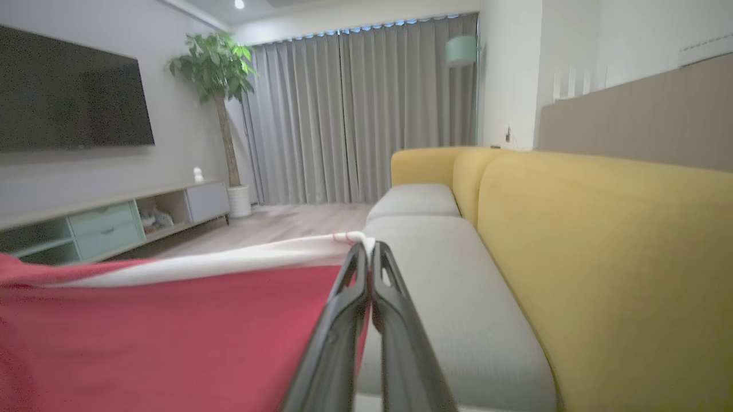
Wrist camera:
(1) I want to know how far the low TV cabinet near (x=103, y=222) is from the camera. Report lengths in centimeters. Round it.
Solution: 185 cm
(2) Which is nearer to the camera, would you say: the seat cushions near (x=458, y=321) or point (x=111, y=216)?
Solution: the seat cushions near (x=458, y=321)
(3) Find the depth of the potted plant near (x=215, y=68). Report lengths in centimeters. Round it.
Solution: 286 cm
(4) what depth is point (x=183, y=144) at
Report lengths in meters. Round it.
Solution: 2.85 m
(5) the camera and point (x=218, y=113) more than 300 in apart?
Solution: no
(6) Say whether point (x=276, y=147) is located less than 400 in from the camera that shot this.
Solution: yes
